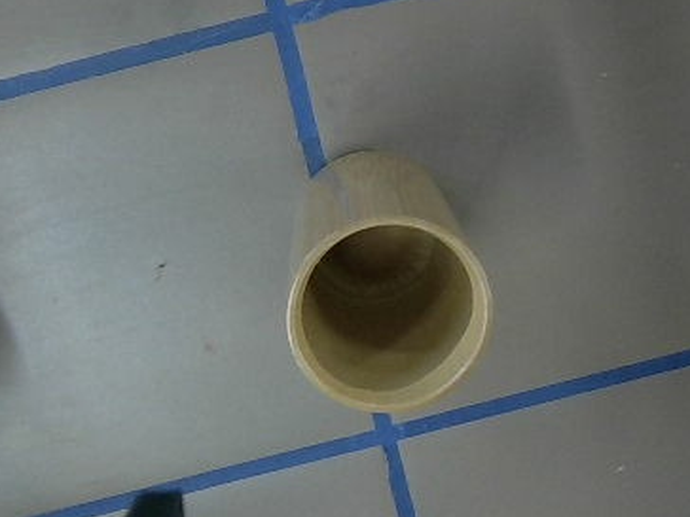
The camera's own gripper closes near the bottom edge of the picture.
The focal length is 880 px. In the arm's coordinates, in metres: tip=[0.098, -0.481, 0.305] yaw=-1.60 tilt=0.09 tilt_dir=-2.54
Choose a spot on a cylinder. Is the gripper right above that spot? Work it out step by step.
Cylinder: pixel (389, 305)
Spot straight below the gripper: (374, 188)
Offset right in the picture: about 0.006 m
Offset up in the picture: about -0.058 m
Picture right, in the arm's axes = (cos(yaw), sin(yaw)) = (cos(-1.60), sin(-1.60)) = (-0.029, -1.000)
Picture up, in the arm's axes = (-sin(yaw), cos(yaw)) = (1.000, -0.029)
Move = offset right * picture right + offset up * picture up = 0.006 * (-0.029, -1.000) + (-0.058) * (1.000, -0.029) = (-0.058, -0.004) m
New position = tip + move = (0.098, -0.481) + (-0.058, -0.004) = (0.040, -0.485) m
Distance to move = sqrt((-0.058)^2 + (-0.004)^2) = 0.058 m
Lined up (within 0.02 m)? 0.058 >= 0.02, so no
